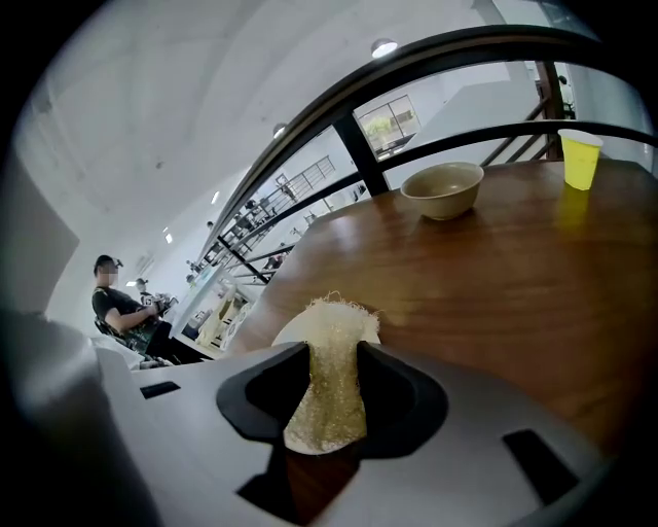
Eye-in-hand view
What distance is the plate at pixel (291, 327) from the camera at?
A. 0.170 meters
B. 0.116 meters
A
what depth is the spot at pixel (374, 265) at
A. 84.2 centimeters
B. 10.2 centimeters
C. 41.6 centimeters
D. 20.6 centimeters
D
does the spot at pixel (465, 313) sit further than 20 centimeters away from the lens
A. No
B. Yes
A
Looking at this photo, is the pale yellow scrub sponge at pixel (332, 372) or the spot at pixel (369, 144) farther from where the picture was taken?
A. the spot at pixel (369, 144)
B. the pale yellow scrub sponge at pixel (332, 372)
A
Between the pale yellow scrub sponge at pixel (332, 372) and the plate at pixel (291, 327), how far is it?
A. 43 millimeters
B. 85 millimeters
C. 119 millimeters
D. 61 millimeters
B
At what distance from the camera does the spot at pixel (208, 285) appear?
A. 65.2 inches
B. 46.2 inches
B
